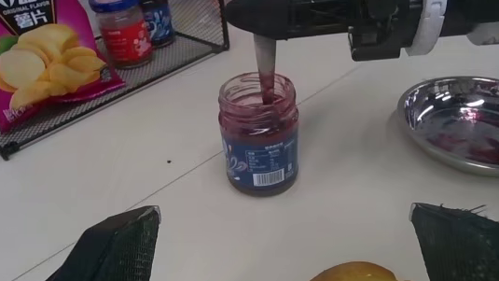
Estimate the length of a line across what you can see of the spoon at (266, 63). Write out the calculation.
True size ≈ 4.2 cm
Endpoints: (264, 37), (271, 102)
Size in pixels = sqrt((271 - 264)^2 + (102 - 37)^2) = 65 px
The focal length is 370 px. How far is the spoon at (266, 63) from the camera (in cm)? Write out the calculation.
Distance = focal length * true size / size in pixels = 370 * 4.2 / 65 = 23.9 cm
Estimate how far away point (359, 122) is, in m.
0.358
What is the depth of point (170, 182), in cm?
31.4
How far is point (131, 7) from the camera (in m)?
0.444
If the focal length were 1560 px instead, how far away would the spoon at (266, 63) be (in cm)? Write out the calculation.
Distance = focal length * true size / size in pixels = 1560 * 4.2 / 65 = 100.8 cm
